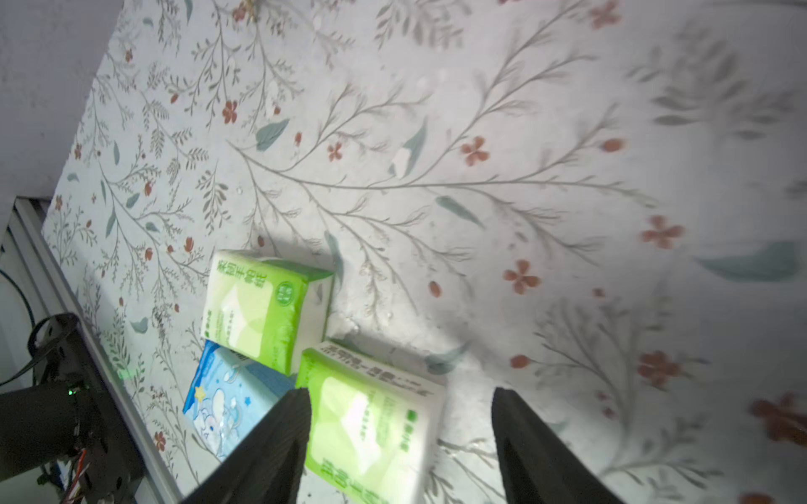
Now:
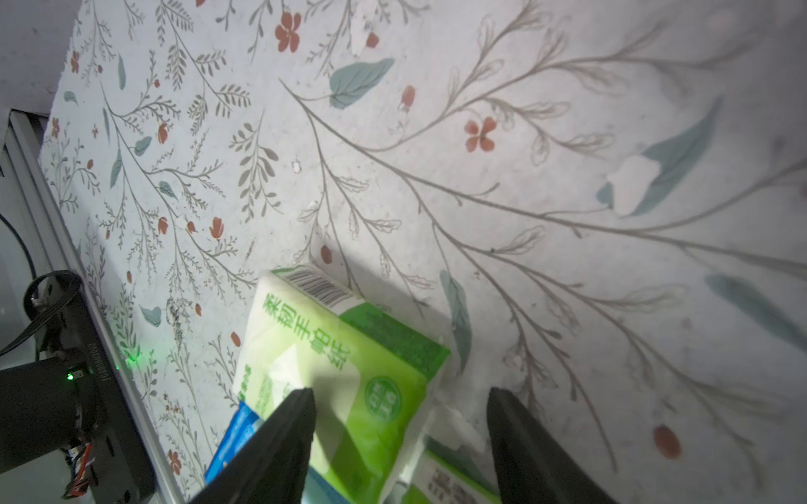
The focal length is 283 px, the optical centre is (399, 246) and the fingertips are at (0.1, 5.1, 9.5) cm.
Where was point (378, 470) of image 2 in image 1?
[286, 338]
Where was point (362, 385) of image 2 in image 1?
[273, 291]
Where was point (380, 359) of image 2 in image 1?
[283, 274]
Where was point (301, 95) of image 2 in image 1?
[240, 147]
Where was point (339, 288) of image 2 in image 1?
[267, 255]
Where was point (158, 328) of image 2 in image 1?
[145, 334]
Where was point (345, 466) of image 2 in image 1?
[268, 346]
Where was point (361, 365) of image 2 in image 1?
[273, 280]
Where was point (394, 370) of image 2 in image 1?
[290, 277]
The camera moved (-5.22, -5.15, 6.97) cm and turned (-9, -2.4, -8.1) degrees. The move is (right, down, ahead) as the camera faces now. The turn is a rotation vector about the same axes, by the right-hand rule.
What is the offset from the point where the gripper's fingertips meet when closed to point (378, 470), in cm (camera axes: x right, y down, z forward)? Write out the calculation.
Same point in image 1: (286, 338)
Lens distortion: small
Corrected for the turn = (286, 338) rotated by (9, 2.4, 8.1) degrees = (295, 275)
Parallax in y = 275 - 470 = -195 px
Pixels from centre = 275 - 246 = 29 px
Depth = (focal length * move down - pixels from centre * move ahead) / parallax = (283 * (-5.15) - 29 * 6.97) / (-195) = (-1457.45 - 202.13) / (-195) = -1659.58 / (-195) = 8.5 cm
Right of the camera ~ -0.6 cm
Down from the camera ~ 6.3 cm
Offset = (right, down, depth) - fingertips = (-0.6, 6.3, 8.5) - (0.1, 5.1, 9.5) = (-0.7, 1.2, -1.0) cm
Would closing now pinch that exact spot? yes
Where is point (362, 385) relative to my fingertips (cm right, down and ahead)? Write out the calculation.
Same point in image 1: (273, 291)
Lens distortion: small
Corrected for the turn = (273, 291) rotated by (9, 2.4, 8.1) degrees = (286, 229)
Parallax in y = 229 - 385 = -156 px
Pixels from centre = 229 - 246 = -17 px
Depth = (focal length * move down - pixels from centre * move ahead) / parallax = (283 * (-5.15) - (-17) * 6.97) / (-156) = (-1457.45 - (-118.49)) / (-156) = -1338.96 / (-156) = 8.6 cm
Right of the camera ~ -1.1 cm
Down from the camera ~ 4.0 cm
Offset = (right, down, depth) - fingertips = (-1.1, 4.0, 8.6) - (0.1, 5.1, 9.5) = (-1.2, -1.1, -0.9) cm
Would closing now pinch that exact spot? maybe
